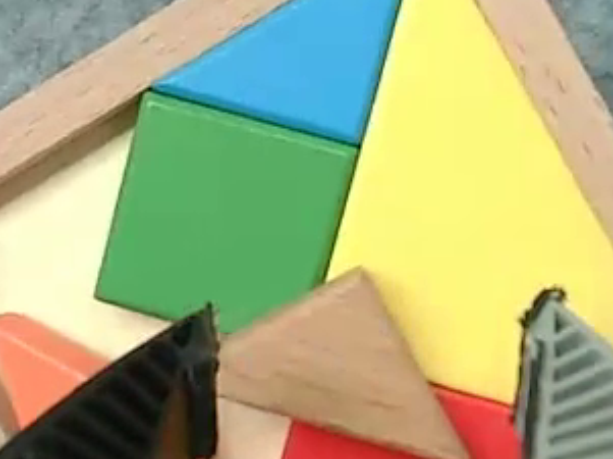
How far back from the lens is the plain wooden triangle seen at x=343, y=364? 5.6 inches
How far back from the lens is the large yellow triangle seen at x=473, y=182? 5.6 inches
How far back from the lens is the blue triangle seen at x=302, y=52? 5.6 inches
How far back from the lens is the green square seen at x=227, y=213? 5.7 inches
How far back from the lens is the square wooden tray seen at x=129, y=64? 5.7 inches
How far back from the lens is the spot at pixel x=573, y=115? 5.6 inches
